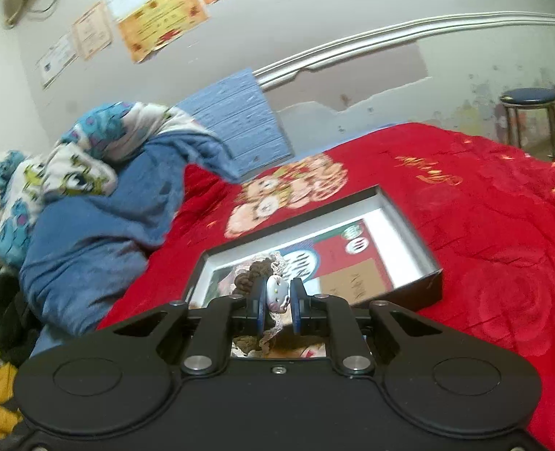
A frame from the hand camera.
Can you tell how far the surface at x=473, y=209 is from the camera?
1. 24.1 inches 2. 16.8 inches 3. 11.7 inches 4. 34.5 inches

3.

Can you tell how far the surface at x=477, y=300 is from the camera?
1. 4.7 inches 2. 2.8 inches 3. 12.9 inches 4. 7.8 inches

4.

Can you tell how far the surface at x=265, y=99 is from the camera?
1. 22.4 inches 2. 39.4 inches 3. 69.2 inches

2.

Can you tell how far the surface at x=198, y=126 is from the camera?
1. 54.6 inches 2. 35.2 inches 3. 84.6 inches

2.

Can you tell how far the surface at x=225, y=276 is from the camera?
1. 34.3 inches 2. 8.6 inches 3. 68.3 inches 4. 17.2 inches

4.

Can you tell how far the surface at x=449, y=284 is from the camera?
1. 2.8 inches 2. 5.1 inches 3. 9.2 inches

3.

